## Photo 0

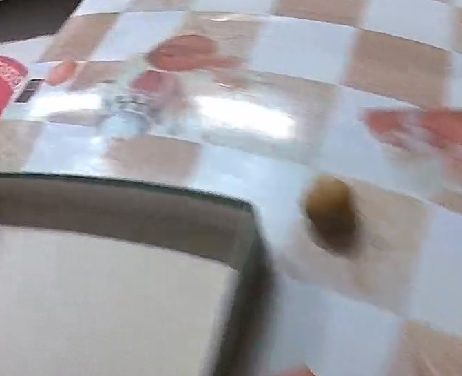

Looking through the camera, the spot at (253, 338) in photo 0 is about 194 mm away.
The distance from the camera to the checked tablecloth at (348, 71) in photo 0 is 264 mm.
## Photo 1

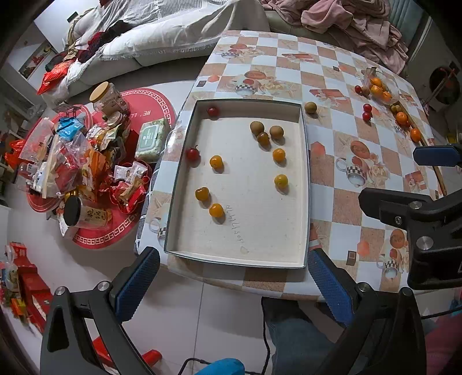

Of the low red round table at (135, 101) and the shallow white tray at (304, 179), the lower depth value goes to the shallow white tray.
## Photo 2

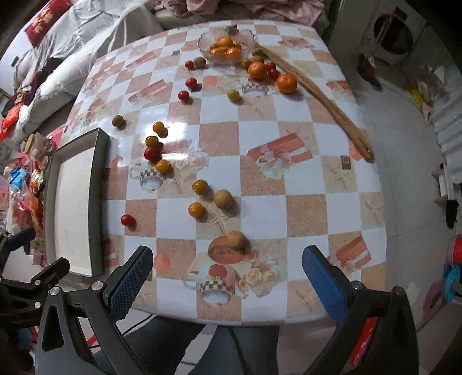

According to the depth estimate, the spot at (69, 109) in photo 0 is 303 mm from the camera.
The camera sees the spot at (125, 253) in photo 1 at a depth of 869 mm.
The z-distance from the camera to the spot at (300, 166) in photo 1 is 295 mm.
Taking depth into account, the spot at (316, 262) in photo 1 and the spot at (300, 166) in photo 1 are 228 mm apart.
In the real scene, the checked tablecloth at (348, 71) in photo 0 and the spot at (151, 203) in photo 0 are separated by 151 mm, point to point.
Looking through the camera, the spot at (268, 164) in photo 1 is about 300 mm away.
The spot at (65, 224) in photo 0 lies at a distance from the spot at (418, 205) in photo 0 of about 205 mm.
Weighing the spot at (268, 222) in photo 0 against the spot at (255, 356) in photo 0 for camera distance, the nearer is the spot at (255, 356) in photo 0.
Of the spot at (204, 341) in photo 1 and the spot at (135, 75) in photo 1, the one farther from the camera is the spot at (135, 75) in photo 1.
